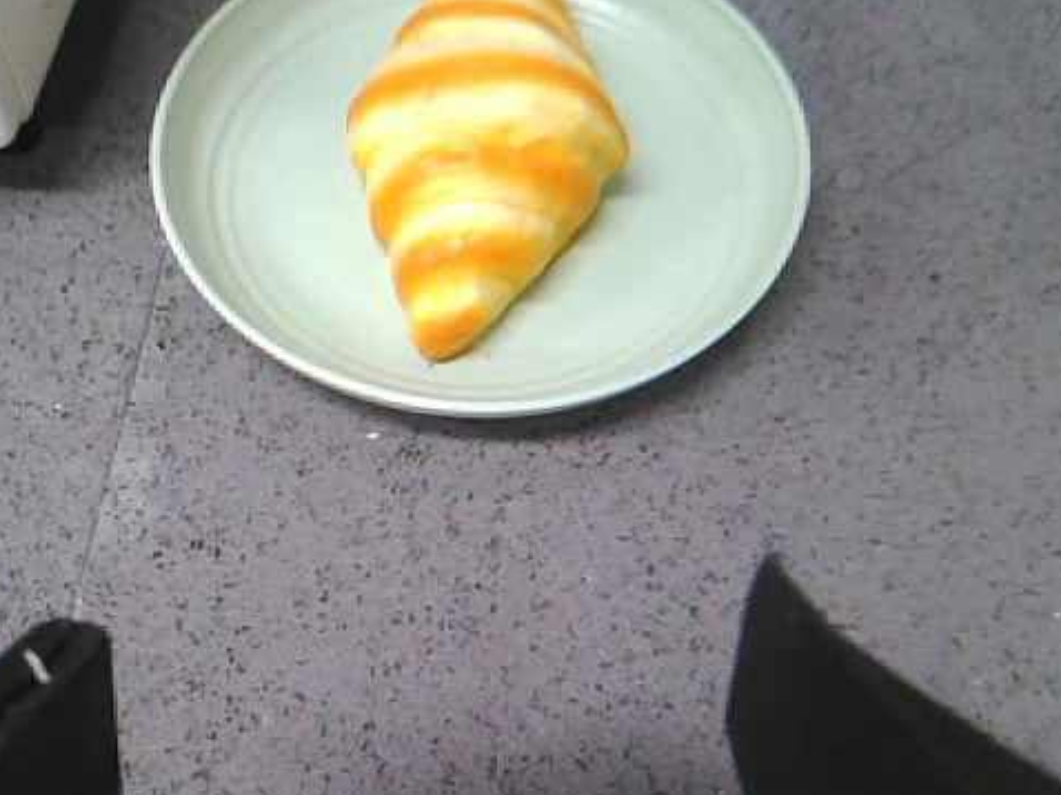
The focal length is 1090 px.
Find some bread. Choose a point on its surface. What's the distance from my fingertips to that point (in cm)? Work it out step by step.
Where the fingertips would meet: at (422, 691), depth ~ 11.7 cm
Bread: at (484, 127), depth ~ 30.5 cm
Forward = object depth - fingertip depth = 30.5 - 11.7 = 18.8 cm
Right of the fingertips ~ 2.2 cm
Down from the fingertips ~ -10.6 cm
Distance = sqrt(forward**2 + right**2 + down**2) = sqrt(18.8**2 + 2.2**2 + (-10.6)**2) = 21.7 cm
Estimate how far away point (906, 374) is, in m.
0.317
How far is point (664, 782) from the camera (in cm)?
26.3
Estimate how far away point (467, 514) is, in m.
0.299
